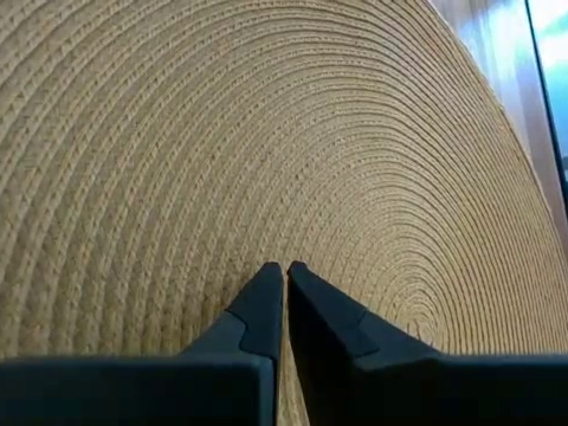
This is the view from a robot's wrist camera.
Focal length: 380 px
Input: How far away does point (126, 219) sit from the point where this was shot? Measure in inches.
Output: 3.6 inches
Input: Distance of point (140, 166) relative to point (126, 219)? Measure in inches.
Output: 0.6 inches
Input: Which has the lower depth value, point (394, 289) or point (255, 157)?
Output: point (255, 157)
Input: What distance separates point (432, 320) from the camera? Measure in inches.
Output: 6.6 inches
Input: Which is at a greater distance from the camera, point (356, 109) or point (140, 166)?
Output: point (356, 109)
